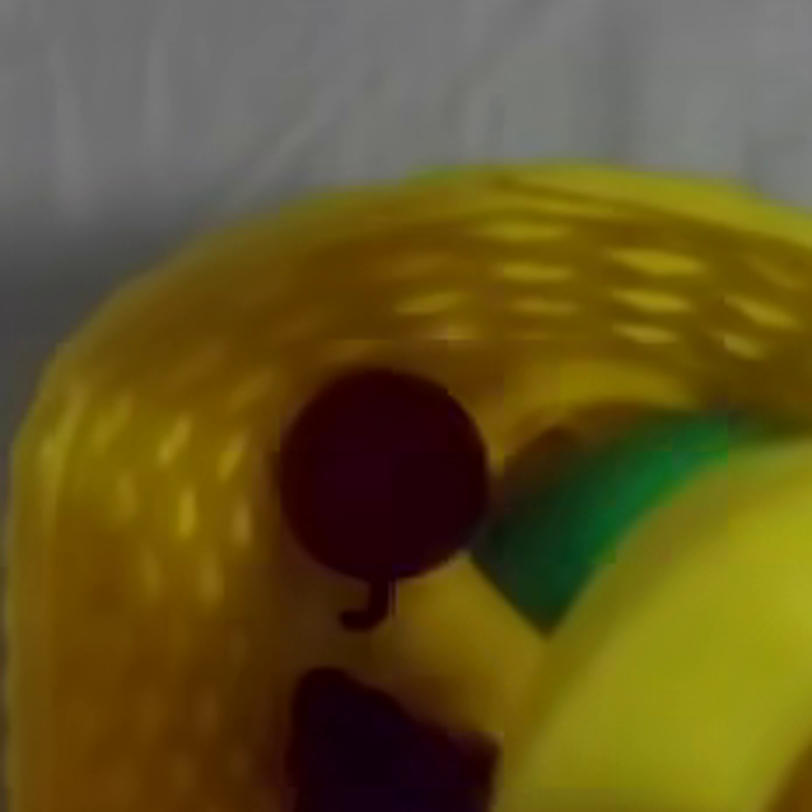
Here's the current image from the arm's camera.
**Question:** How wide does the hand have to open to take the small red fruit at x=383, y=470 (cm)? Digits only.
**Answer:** 4.9

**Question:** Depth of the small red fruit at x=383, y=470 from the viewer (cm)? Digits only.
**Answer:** 30.6

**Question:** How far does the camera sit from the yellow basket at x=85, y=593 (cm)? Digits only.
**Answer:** 26.9

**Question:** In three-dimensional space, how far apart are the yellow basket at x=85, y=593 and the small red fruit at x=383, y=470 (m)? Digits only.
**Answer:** 0.074

